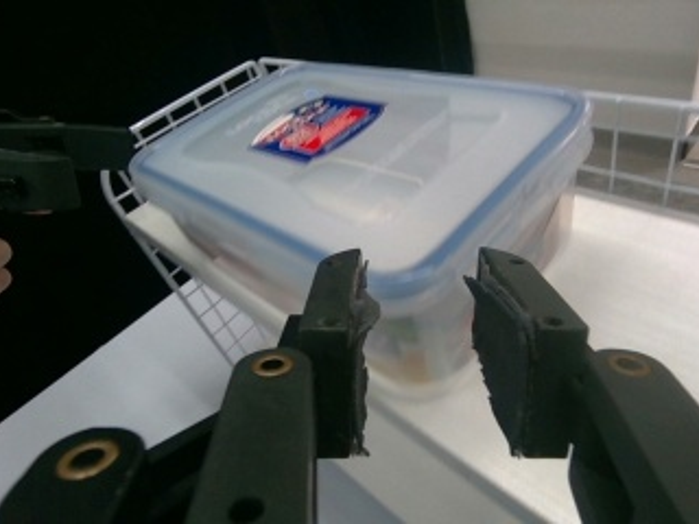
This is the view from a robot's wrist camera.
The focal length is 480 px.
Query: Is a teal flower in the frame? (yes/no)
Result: No
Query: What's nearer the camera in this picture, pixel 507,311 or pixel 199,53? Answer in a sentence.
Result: Comparing pixel 507,311 with pixel 199,53, the nearer to the camera is pixel 507,311.
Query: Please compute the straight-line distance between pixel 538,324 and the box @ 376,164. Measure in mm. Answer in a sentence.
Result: The straight-line distance between pixel 538,324 and the box @ 376,164 is 119 millimeters.
